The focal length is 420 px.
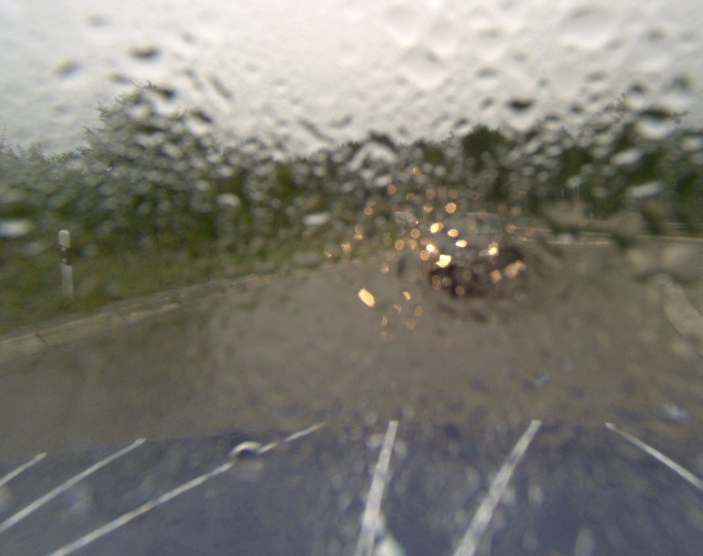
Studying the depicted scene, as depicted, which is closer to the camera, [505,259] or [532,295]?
[532,295]

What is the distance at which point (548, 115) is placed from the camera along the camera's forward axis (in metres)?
43.9

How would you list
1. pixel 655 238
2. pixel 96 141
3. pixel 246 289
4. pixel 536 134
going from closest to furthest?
pixel 246 289 → pixel 96 141 → pixel 655 238 → pixel 536 134

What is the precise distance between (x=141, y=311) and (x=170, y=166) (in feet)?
30.5

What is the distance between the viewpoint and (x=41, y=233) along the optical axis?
397 inches

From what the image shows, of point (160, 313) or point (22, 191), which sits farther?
point (22, 191)

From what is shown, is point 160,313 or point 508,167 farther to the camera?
point 508,167

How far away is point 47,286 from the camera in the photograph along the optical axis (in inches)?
246

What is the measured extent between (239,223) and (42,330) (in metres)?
13.8

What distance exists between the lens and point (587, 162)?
37190mm

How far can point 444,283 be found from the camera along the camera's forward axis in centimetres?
905

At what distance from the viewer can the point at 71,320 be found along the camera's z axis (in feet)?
20.4

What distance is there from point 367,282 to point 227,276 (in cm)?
304

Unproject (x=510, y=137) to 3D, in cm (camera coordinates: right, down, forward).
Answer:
(1703, -1482, 4167)

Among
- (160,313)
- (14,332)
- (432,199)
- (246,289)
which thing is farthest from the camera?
(432,199)

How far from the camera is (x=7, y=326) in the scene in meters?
5.65

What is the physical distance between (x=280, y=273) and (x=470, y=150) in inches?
1824

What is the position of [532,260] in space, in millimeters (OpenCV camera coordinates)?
(5919, -562, 13276)

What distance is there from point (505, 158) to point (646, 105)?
50.1ft

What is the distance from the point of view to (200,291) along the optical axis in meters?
8.29

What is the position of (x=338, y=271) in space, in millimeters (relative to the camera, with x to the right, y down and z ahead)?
(-276, -210, 10744)

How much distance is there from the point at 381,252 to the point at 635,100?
3416 cm

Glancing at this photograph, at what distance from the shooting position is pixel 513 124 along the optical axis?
44855 mm
